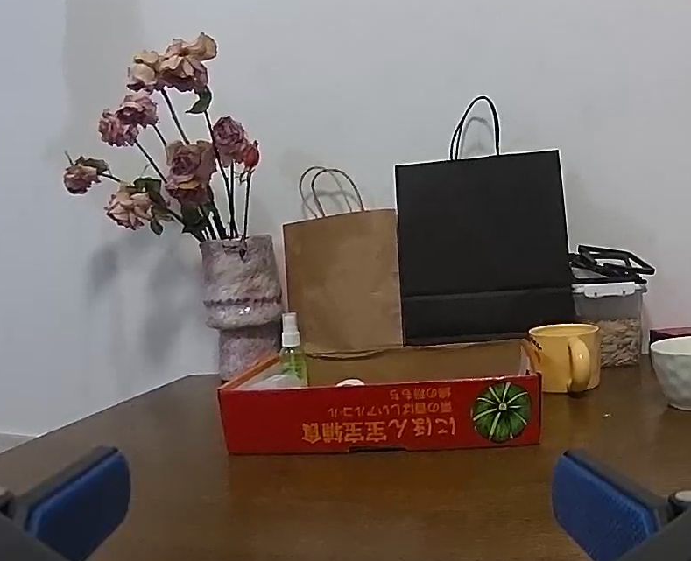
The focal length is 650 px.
- Looking at this photo, what's the depth of pixel x=357, y=73 (mm)?
- 1099 millimeters
- how far away is pixel x=648, y=297 from the camera in this shot
In mm, please.
- 986 millimeters
- Which is the more faraway one, pixel x=206, y=361 or pixel x=367, y=236?
- pixel x=206, y=361
- In the actual world, pixel x=206, y=361 is how far from pixel x=357, y=73 (mm)?
- 602 millimeters
- What's the range from the camera to pixel x=303, y=290 (mm)?
- 1098 millimeters
